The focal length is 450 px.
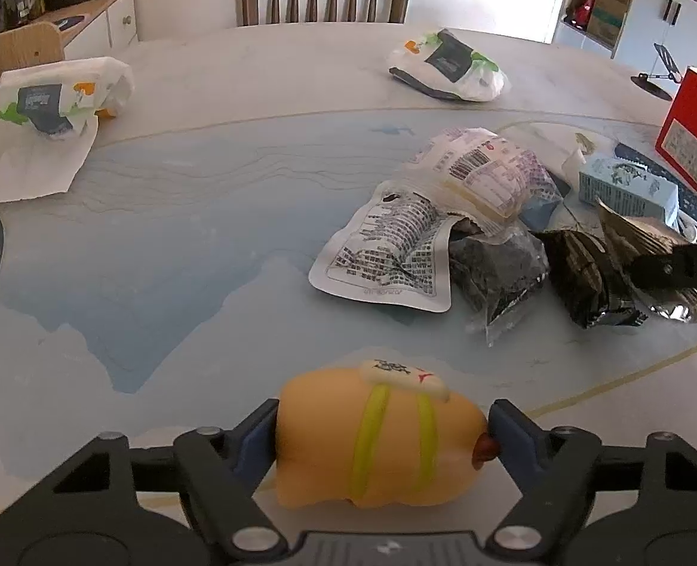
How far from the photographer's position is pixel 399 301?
0.214 meters

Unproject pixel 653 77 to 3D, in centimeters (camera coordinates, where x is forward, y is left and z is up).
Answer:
(58.4, -52.0, 36.8)

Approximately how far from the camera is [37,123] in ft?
0.962

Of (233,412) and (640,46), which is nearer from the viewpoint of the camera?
(233,412)

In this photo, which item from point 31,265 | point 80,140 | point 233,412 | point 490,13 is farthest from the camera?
point 490,13

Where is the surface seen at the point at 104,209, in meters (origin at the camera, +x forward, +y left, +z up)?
(0.266, 0.164, 0.050)

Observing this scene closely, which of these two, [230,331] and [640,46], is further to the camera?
[640,46]

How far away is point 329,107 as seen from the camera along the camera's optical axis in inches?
14.68

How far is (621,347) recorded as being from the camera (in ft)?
0.689

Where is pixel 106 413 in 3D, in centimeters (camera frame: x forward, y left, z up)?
(17.2, 10.9, -5.6)

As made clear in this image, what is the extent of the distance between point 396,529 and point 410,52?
416 mm

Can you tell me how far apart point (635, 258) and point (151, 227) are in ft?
0.898

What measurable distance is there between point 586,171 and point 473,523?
0.813 ft

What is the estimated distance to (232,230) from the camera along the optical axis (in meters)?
0.255

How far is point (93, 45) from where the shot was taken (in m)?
0.630

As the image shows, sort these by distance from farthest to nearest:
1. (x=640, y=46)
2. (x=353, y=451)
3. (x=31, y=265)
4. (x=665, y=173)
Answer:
1. (x=640, y=46)
2. (x=665, y=173)
3. (x=31, y=265)
4. (x=353, y=451)

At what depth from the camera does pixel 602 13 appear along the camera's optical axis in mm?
2144

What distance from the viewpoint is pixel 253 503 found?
7.0cm

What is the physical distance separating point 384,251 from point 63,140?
292 mm

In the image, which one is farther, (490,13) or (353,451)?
(490,13)

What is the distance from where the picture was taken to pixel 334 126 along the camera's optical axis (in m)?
0.349

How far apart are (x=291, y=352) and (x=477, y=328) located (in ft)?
0.300

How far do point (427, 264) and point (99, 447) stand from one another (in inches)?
7.08
